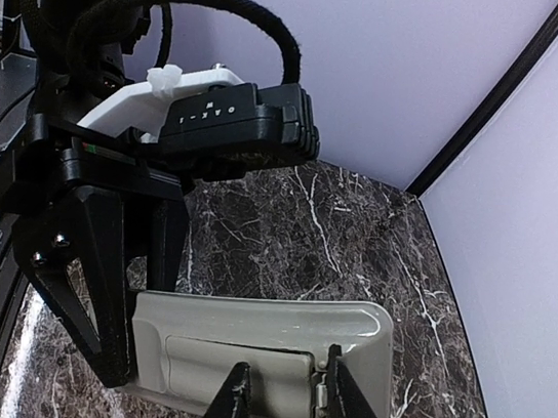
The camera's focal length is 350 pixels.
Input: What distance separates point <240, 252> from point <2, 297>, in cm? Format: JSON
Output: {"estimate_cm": 32.0}
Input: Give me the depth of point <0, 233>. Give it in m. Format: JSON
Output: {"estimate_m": 0.335}
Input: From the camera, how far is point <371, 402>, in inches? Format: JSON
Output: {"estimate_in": 3.6}
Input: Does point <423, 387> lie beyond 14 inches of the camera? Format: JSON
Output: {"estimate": true}
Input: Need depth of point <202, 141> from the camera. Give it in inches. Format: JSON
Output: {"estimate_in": 4.4}
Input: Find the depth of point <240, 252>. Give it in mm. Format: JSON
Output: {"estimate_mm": 493}
